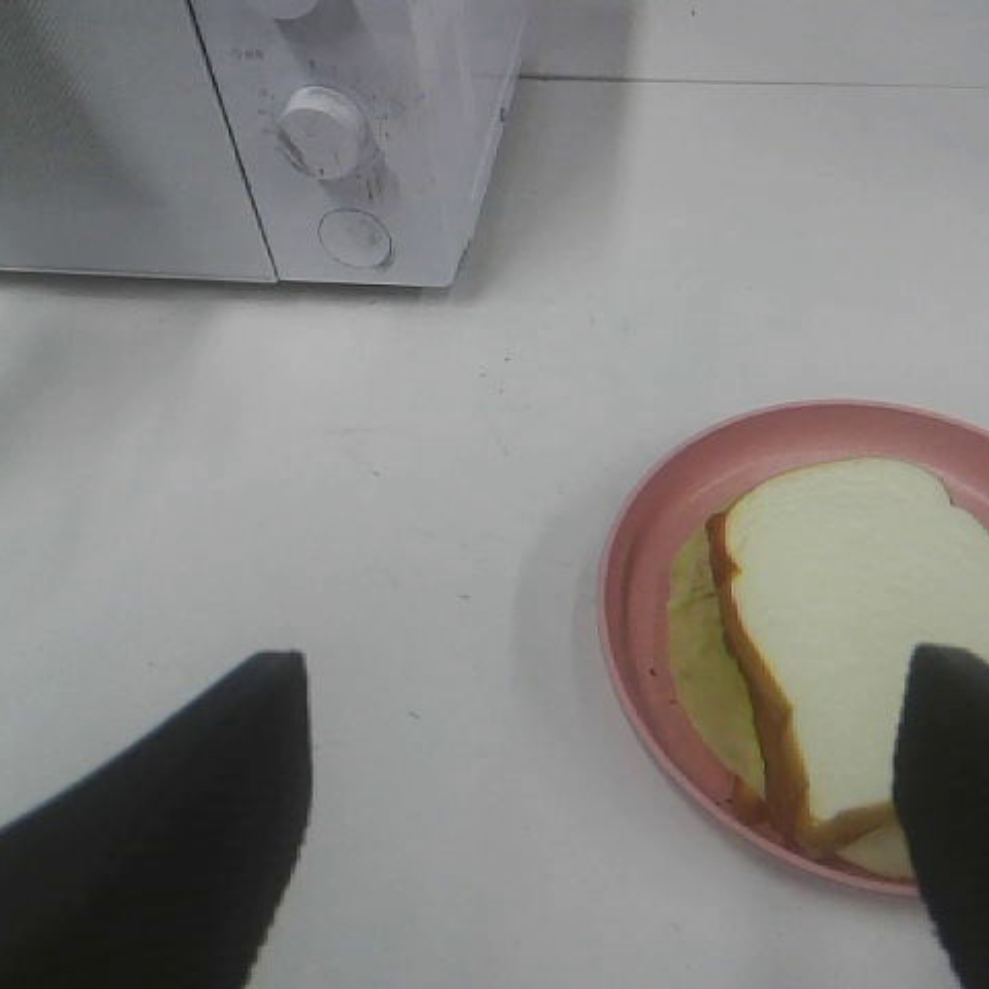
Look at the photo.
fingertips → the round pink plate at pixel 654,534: 30.3 centimetres
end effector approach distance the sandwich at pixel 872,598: 21.3 centimetres
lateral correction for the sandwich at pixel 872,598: right: 9.8 centimetres
